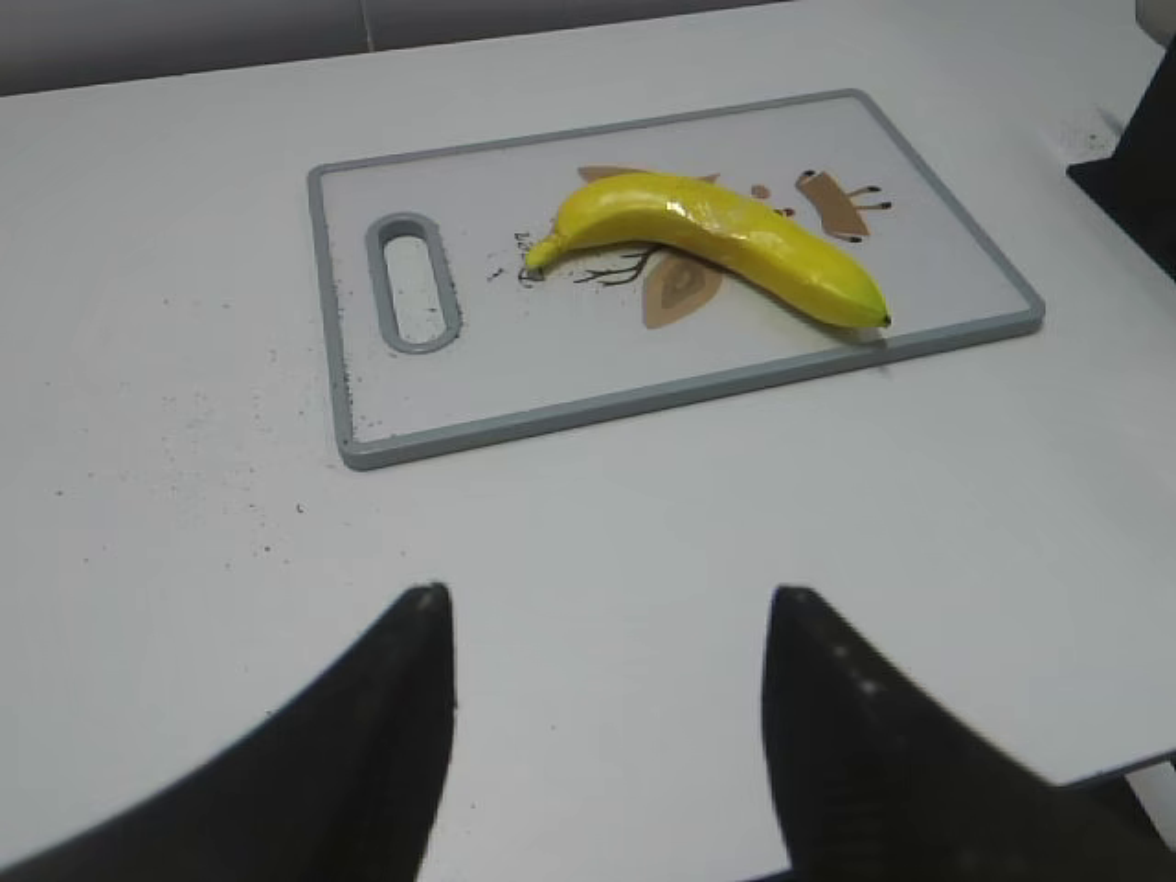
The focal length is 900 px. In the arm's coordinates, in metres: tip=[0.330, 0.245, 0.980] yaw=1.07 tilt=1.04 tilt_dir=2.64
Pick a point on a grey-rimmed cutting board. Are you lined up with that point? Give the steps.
Grey-rimmed cutting board: pixel (368, 441)
Going straight down, the gripper lands: below the image
Gap right in the image: about -0.111 m
Gap up in the image: about 0.205 m
Image right, in the arm's axes = (cos(yaw), sin(yaw)) = (cos(1.07), sin(1.07)) = (0.480, 0.877)
Image up, in the arm's axes = (-sin(yaw), cos(yaw)) = (-0.877, 0.480)
Move = gap right * image right + gap up * image up = -0.111 * (0.480, 0.877) + 0.205 * (-0.877, 0.480) = (-0.233, 0.001) m
Goal = tip + move = (0.330, 0.245) + (-0.233, 0.001) = (0.097, 0.246) m
Distance to move = sqrt((-0.233)^2 + 0.001^2) = 0.233 m
Lined up (within 0.02 m)? 0.233 >= 0.02, so no
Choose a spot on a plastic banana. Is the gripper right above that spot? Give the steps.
Plastic banana: pixel (719, 243)
Going straight down, the gripper lands: below the image
Gap right in the image: about 0.059 m
Gap up in the image: about 0.314 m
Image right, in the arm's axes = (cos(yaw), sin(yaw)) = (cos(1.07), sin(1.07)) = (0.480, 0.877)
Image up, in the arm's axes = (-sin(yaw), cos(yaw)) = (-0.877, 0.480)
Move = gap right * image right + gap up * image up = 0.059 * (0.480, 0.877) + 0.314 * (-0.877, 0.480) = (-0.247, 0.202) m
Goal = tip + move = (0.330, 0.245) + (-0.247, 0.202) = (0.083, 0.447) m
Distance to move = sqrt((-0.247)^2 + 0.202^2) = 0.319 m
Lined up (within 0.02 m)? 0.319 >= 0.02, so no
